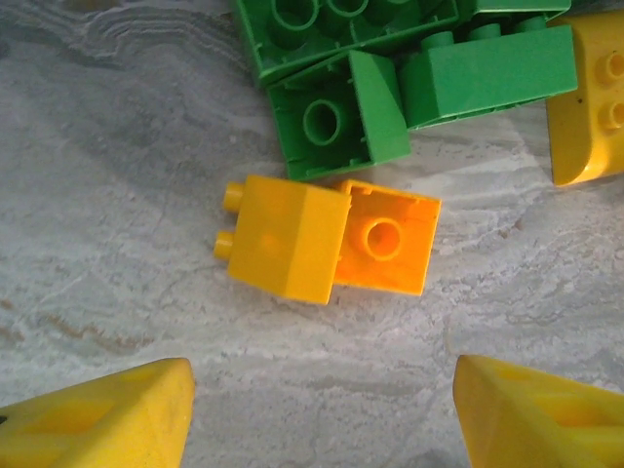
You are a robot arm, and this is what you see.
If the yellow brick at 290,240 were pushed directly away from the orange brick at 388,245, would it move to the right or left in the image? left
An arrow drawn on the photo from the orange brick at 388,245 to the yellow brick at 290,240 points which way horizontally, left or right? left
